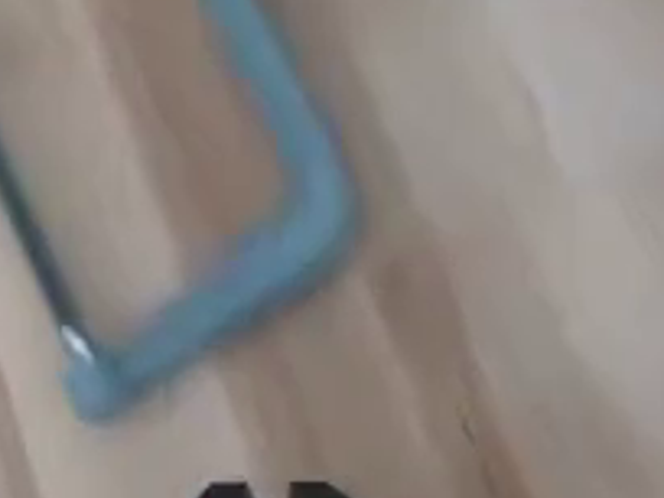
depth of the surface at (x=297, y=53) - 24 centimetres
Distance (the surface at (x=297, y=53), the surface at (x=639, y=457)) - 11 centimetres
depth to the surface at (x=125, y=284) - 24 centimetres
